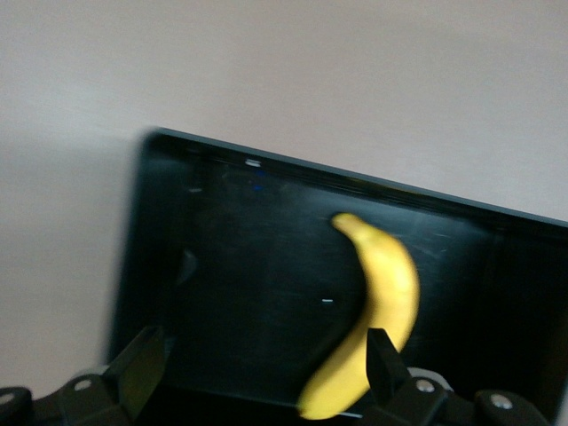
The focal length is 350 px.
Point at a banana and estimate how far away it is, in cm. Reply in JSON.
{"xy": [382, 303], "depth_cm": 29.2}
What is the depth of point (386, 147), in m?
0.309
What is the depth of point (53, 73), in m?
0.287
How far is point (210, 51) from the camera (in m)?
0.291
